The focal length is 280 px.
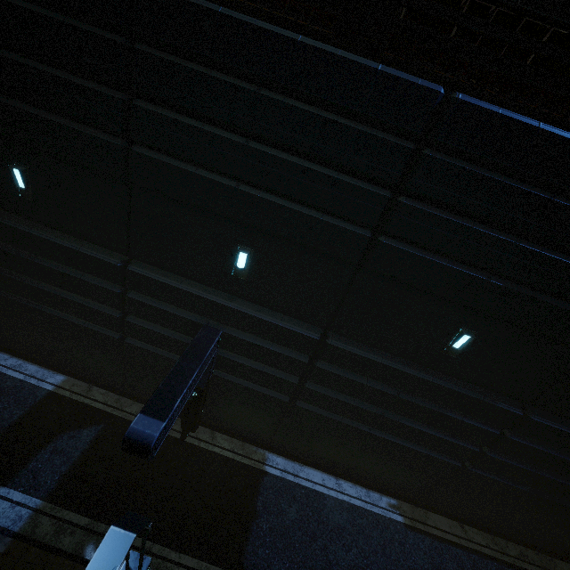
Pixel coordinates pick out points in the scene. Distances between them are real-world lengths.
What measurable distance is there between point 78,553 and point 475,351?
11.5 metres

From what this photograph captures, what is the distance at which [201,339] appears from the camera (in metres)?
7.83

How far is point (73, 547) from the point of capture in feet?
24.1

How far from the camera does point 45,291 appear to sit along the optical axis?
898 cm

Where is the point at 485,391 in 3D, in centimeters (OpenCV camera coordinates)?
(574, 304, 815)

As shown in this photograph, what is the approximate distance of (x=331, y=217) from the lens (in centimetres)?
642

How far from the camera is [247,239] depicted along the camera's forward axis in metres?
7.17

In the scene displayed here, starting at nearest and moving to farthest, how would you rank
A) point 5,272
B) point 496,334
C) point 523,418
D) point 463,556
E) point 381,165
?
point 381,165 → point 496,334 → point 523,418 → point 5,272 → point 463,556

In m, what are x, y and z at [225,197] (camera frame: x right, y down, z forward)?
(-1.36, -2.02, 6.55)

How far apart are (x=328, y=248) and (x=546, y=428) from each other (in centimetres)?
807

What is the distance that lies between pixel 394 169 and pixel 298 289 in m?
3.55

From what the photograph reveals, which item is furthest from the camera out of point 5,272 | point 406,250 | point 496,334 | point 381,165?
point 5,272

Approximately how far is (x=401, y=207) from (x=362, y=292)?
230 centimetres

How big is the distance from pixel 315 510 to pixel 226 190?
10601mm

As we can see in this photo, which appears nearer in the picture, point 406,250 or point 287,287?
point 406,250

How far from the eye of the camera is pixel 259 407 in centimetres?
1003

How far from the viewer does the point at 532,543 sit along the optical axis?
10867mm

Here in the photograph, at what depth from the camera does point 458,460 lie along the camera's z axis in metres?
9.32

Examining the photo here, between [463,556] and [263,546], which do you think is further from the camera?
[463,556]

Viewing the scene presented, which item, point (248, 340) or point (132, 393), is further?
point (132, 393)

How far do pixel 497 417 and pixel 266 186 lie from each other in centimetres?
893

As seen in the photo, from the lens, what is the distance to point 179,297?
8.14m

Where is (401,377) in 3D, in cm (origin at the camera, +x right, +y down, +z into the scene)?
(328, 260, 804)
